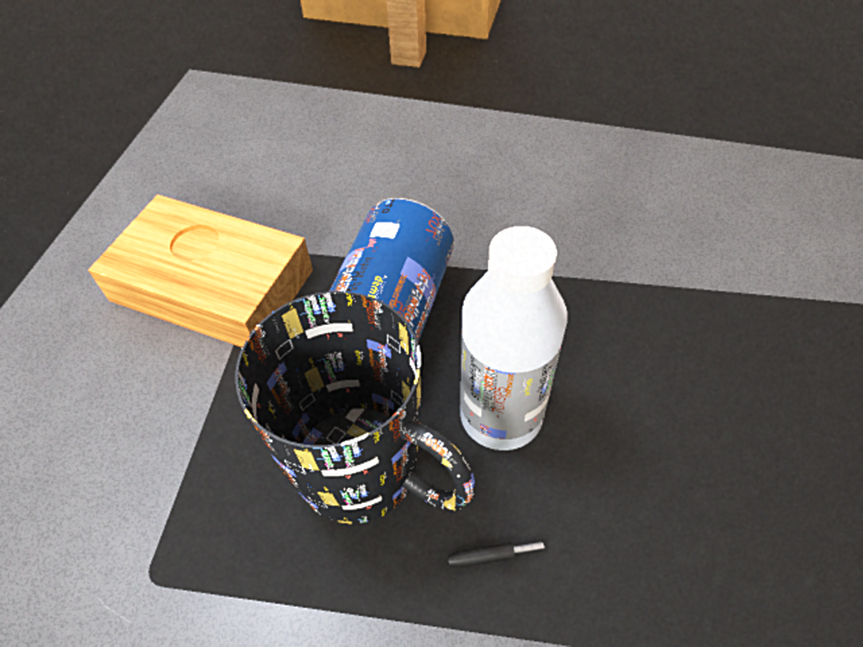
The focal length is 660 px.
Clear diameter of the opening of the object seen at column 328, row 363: 8.5 centimeters
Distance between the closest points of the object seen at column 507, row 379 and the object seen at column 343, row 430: 2.7 centimeters
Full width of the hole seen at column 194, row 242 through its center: 3.5 centimeters
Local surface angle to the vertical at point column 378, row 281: 82°
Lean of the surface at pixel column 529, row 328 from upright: 24°
